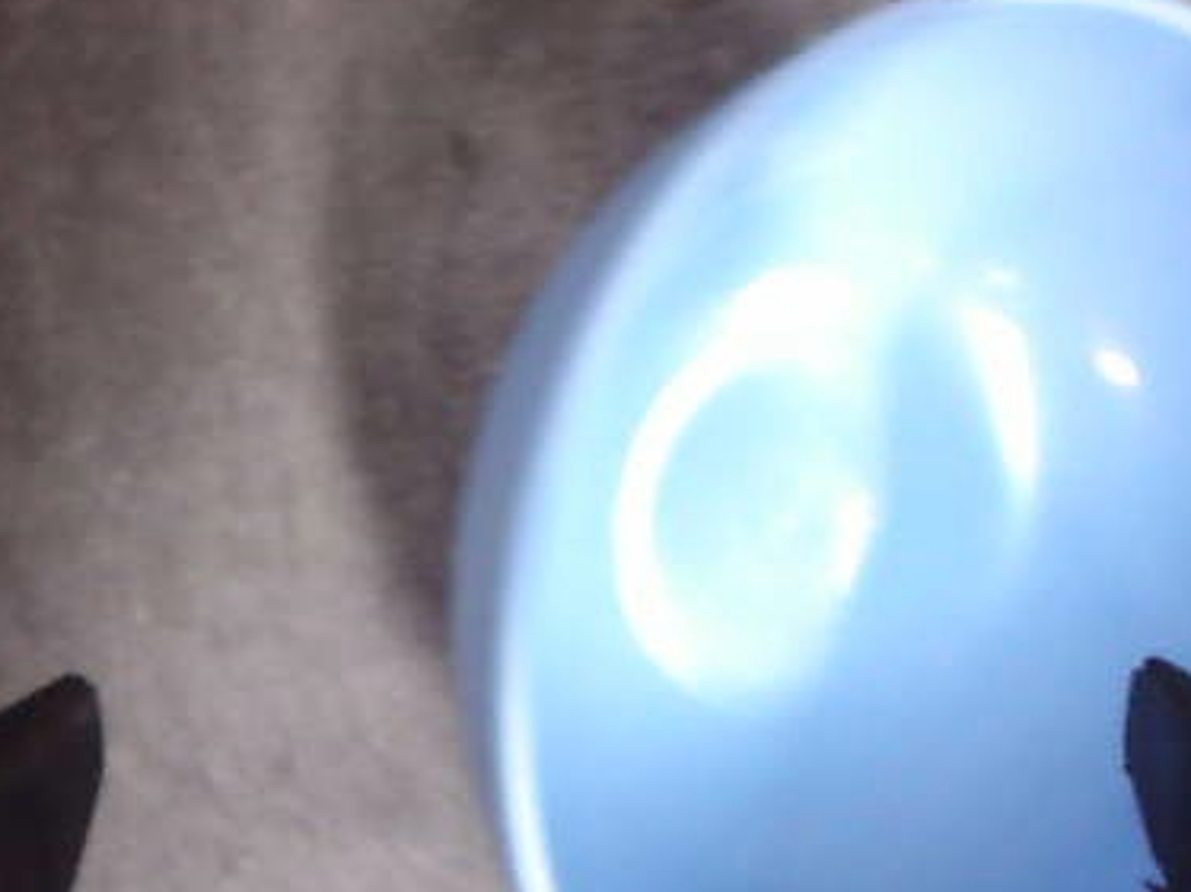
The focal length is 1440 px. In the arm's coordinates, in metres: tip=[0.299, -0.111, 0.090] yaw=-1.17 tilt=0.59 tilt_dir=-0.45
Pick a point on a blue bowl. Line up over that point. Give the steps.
Blue bowl: at (1001, 367)
Where the gripper would land: (396, 608)
Error right in the image ≈ 0.085 m
Error up in the image ≈ 0.030 m
Image right, in the arm's axes = (cos(yaw), sin(yaw)) = (cos(-1.17), sin(-1.17)) = (0.390, -0.921)
Image up, in the arm's axes = (-sin(yaw), cos(yaw)) = (0.921, 0.390)
Move = error right × image right + error up × image up = 0.085 × (0.390, -0.921) + 0.030 × (0.921, 0.390) = (0.061, -0.067) m
New position = tip + move = (0.299, -0.111) + (0.061, -0.067) = (0.360, -0.178) m
Length of the move = √(0.061² + (-0.067)²) = 0.091 m
Lined up already (within 0.02 m)? 0.091 ≥ 0.02, so no
